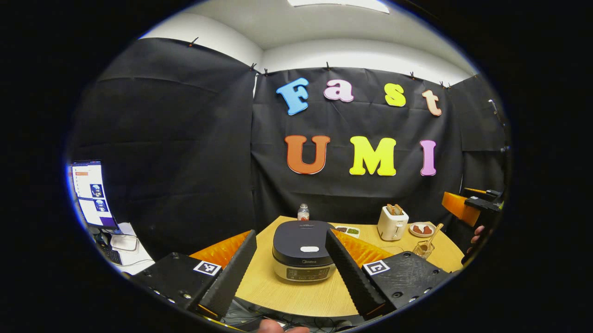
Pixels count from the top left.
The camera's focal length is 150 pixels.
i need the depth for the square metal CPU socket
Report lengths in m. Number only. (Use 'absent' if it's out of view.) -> absent
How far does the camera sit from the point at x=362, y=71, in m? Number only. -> 0.84
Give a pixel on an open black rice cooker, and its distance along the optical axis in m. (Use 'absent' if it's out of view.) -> absent
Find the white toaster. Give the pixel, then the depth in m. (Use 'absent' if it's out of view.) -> x=392, y=222, 0.54 m
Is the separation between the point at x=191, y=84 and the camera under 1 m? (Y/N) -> Y
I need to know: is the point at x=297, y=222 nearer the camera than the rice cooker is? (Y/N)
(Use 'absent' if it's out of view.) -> N
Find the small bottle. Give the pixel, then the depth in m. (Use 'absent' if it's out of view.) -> x=303, y=212, 0.72 m
